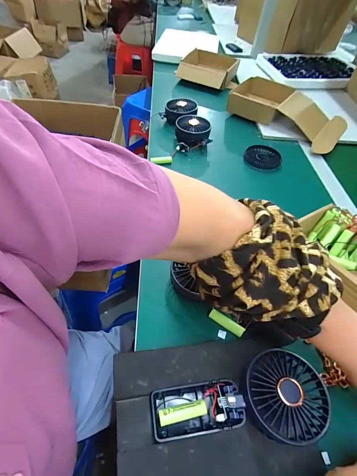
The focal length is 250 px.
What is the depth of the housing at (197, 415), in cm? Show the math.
Edge pixels: (151, 418), (244, 400)
Actual span: about 10.0 cm
Span in pixels = sqrt((244 - 151)^2 + (418 - 400)^2) = 95 px
Depth = focal length * actual span / span in pixels = 250 * 10.0 / 95 = 26.3 cm
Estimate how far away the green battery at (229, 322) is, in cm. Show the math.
Edge pixels: (210, 312), (243, 334)
Actual span: about 5.5 cm
Span in pixels = sqrt((243 - 210)^2 + (334 - 312)^2) = 40 px
Depth = focal length * actual span / span in pixels = 250 * 5.5 / 40 = 34.4 cm
